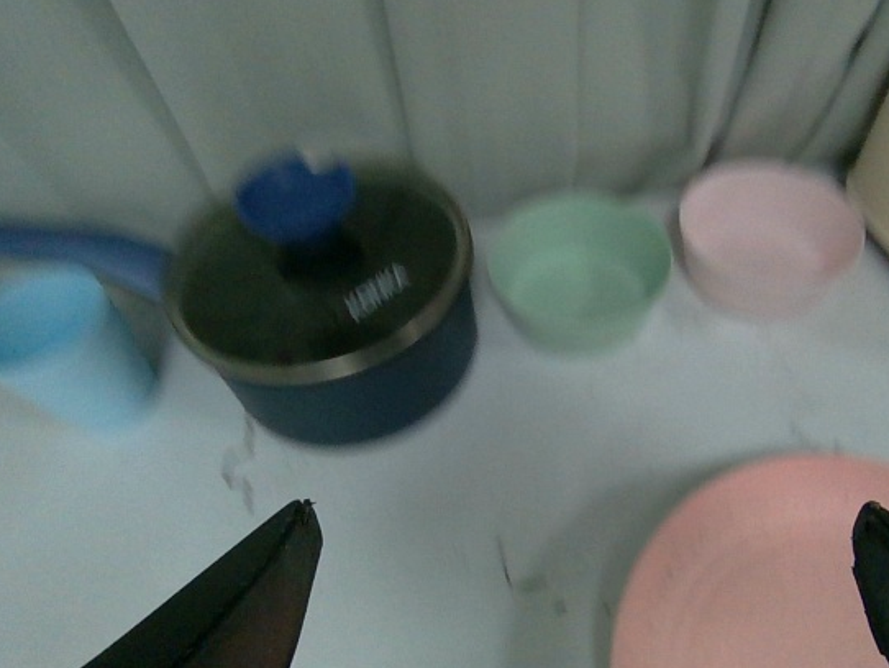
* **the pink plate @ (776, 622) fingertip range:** 26 centimeters
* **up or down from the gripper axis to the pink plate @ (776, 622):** down
